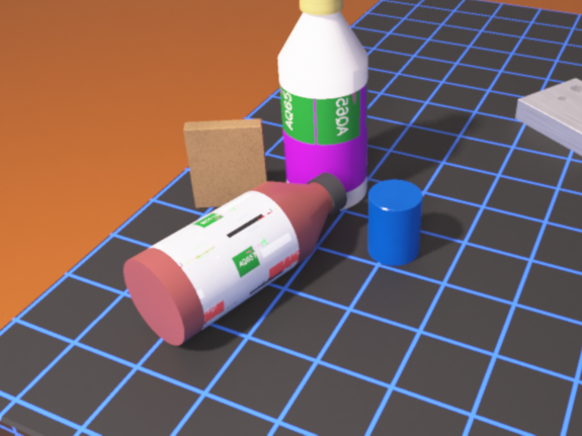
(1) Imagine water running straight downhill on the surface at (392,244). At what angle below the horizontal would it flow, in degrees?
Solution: 90
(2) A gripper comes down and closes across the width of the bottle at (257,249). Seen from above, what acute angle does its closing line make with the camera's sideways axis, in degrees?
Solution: 48
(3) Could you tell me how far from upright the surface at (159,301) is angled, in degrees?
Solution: 0
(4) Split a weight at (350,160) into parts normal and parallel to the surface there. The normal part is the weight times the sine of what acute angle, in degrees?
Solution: 0
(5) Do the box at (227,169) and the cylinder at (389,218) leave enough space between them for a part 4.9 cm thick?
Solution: yes
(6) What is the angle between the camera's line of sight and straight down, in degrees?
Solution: 53
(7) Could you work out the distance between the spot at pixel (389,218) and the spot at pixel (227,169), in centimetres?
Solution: 13.9
